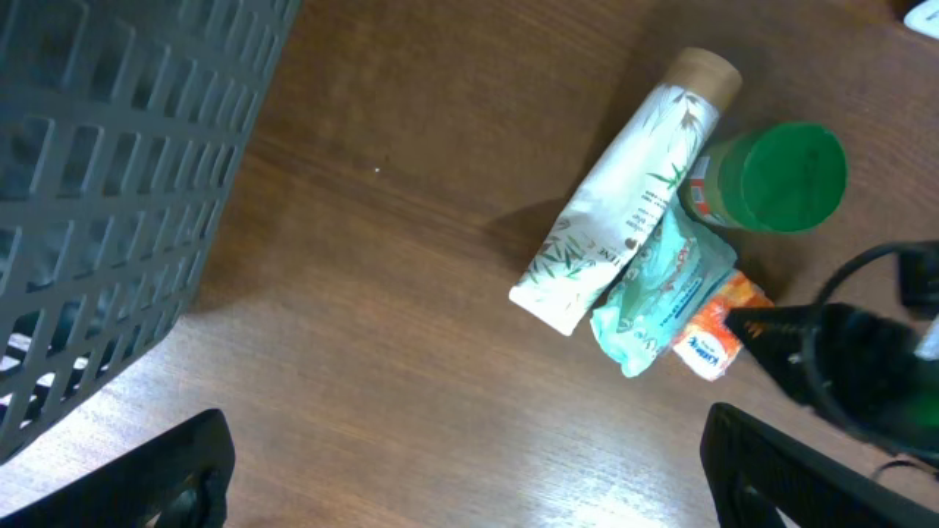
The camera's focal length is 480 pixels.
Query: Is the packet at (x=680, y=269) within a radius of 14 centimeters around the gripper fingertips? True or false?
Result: False.
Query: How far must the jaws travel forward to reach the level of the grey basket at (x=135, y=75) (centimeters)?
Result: 11.8 centimeters.
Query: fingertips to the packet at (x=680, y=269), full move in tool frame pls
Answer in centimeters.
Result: In the gripper's own frame, the offset from the fingertips to the packet at (x=680, y=269) is 14.3 centimeters to the right, 7.3 centimeters down and 21.9 centimeters forward.
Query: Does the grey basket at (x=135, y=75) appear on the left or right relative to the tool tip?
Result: Easy: left.
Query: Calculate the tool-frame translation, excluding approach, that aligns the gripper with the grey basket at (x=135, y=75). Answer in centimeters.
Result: Go 12.4 centimeters to the left and 5.8 centimeters up.
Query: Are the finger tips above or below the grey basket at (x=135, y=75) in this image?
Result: The finger tips appear below the grey basket at (x=135, y=75) in the image.
